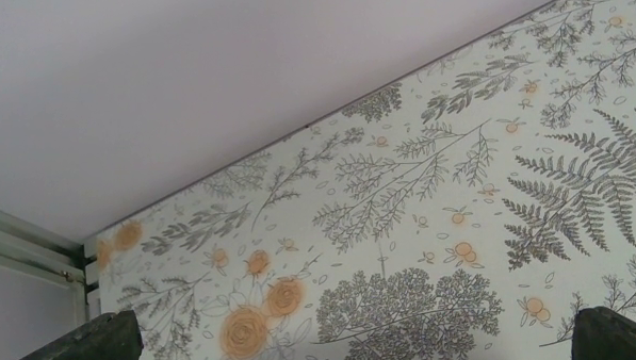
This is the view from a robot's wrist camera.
Q: is the spot at pixel (196,140) further away than 28 cm from cam
A: yes
Q: For this image, determine the depth of the spot at pixel (167,116). Report lengths in cm.
A: 38.8
Q: distance camera the spot at pixel (377,334)
Report lengths in cm.
A: 32.4
Q: How far from the camera would you say the spot at pixel (385,23) is in cm?
A: 37.8
Q: Estimate the distance from the camera to the spot at pixel (64,213). Report lengths in cm.
A: 44.1
